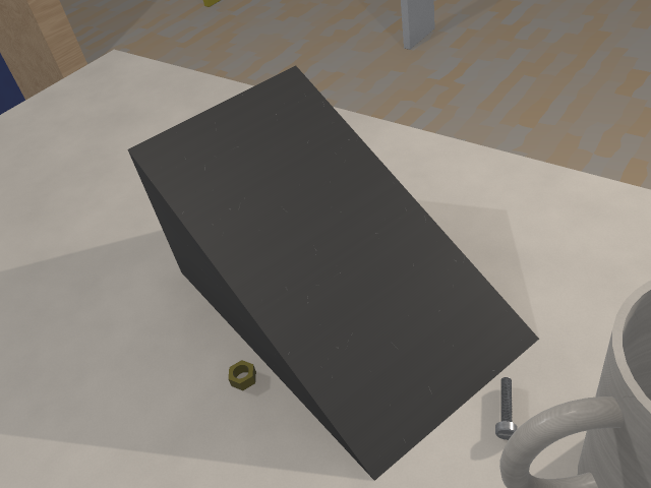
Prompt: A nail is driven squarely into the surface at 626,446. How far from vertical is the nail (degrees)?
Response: Approx. 90°.

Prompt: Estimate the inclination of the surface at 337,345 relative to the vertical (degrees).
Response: Approx. 63°.

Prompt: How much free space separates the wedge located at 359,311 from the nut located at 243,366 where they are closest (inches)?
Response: Approx. 0.3 inches.

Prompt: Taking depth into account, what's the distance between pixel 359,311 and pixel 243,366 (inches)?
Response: Approx. 2.7 inches.

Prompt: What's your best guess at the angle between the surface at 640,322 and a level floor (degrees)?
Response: Approx. 90°.

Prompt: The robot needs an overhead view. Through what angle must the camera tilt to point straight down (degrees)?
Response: Approx. 48°.

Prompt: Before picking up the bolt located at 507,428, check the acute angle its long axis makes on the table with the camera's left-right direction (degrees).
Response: Approx. 78°.

